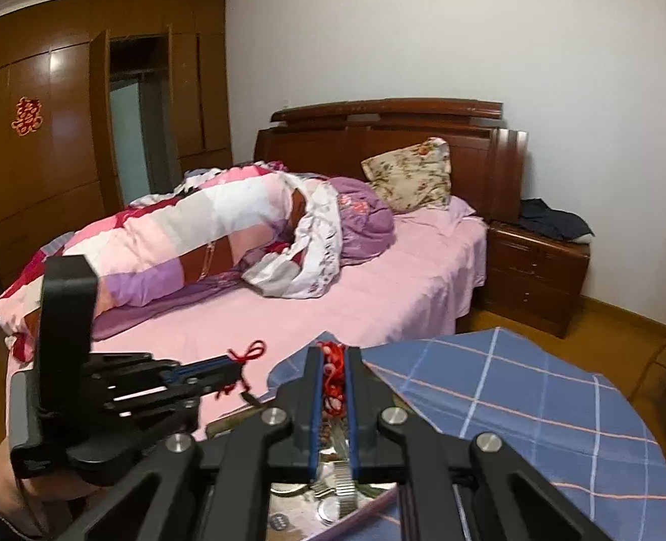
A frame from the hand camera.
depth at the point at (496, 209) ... 4.5 ft.
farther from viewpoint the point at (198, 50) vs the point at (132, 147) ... The point at (132, 147).
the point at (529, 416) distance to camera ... 0.9 ft.
